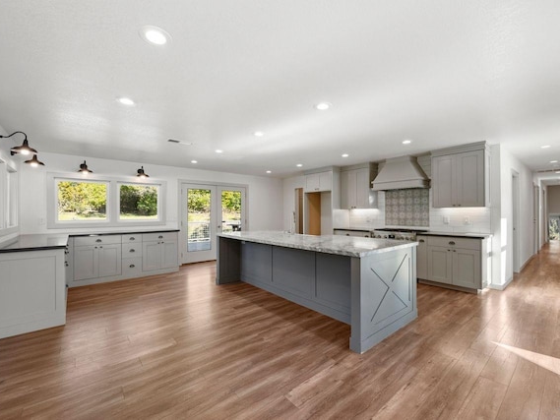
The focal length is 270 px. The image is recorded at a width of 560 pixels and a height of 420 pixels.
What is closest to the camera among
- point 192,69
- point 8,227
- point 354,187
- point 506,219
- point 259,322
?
point 192,69

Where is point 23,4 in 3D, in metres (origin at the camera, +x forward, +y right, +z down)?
(1.44, -1.35, -1.08)

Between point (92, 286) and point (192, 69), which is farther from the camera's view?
point (92, 286)

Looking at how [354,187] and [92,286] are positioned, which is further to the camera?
[354,187]

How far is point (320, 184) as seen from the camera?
6749 mm

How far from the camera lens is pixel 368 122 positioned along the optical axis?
10.7 feet

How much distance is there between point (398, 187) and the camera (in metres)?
5.15

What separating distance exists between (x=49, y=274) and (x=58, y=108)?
1855mm

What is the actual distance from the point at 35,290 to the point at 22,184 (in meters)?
2.89

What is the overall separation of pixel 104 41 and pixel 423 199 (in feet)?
17.9

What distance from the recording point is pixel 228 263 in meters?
4.90

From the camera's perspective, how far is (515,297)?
156 inches

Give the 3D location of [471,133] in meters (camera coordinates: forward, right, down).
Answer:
(3.69, 2.66, -1.07)

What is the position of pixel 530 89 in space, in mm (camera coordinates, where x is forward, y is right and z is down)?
(2323, 2199, -1062)

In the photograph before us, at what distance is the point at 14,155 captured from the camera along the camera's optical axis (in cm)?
443

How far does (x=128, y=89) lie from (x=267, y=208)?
6.03 meters

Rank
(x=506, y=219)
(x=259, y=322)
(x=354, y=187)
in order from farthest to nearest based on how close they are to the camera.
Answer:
(x=354, y=187) > (x=506, y=219) > (x=259, y=322)

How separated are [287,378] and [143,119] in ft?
10.3

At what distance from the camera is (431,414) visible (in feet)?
5.57

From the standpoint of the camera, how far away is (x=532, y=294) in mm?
4083

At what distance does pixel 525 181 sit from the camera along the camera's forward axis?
6268 mm

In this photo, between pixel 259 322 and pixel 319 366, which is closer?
pixel 319 366

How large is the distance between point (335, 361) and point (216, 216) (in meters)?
5.45
